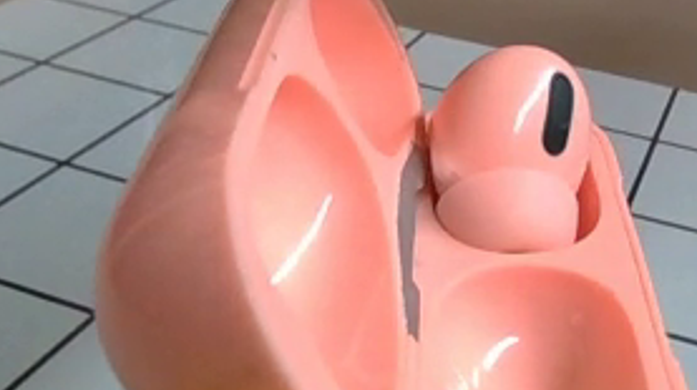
- Pulling a string tight with the lid as the anchor and the earbud at (507, 134) as the far end, which way does it stretch in the image, left or right?
- right
- If an outpainting tool extended the scene outward past the earbud at (507, 134), away from the lid, which border would grow, left or right?
- right
- A robot must reject the incorrect claim about distance to the camera. Which does it reject: the earbud at (507, 134) is nearer or the lid is nearer?
- the earbud is nearer
